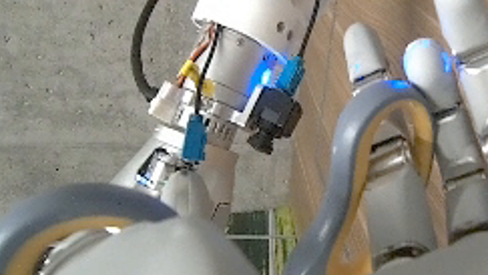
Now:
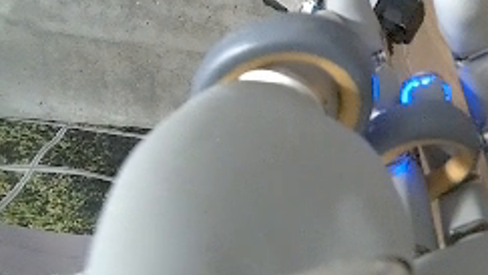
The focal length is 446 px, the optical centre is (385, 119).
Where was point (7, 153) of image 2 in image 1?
out of view
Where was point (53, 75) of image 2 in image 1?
out of view
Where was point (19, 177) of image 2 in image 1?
out of view
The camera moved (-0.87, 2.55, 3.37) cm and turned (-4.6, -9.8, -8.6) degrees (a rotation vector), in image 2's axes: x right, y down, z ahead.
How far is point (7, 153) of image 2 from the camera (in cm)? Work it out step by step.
Same point in image 1: out of view, so can't triangulate
Estimated depth: about 87.1 cm
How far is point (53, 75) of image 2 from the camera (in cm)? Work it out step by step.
Same point in image 1: out of view, so can't triangulate
Estimated depth: about 96.9 cm
